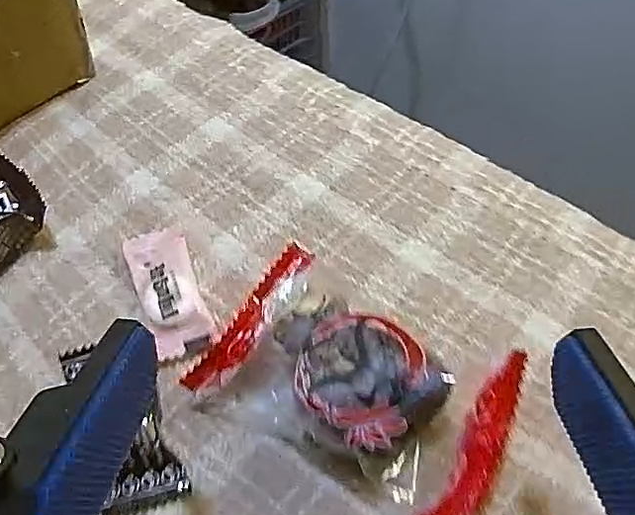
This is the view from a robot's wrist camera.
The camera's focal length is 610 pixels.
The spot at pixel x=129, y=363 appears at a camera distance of 10.6 cm.
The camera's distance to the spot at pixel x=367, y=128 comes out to 24.0 cm.
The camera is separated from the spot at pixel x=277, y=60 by 27.1 cm.
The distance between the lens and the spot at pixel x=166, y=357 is 18.4 cm.
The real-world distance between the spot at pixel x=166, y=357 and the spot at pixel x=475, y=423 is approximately 9.4 cm.
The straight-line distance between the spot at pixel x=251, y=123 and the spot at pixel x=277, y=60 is 4.6 cm.
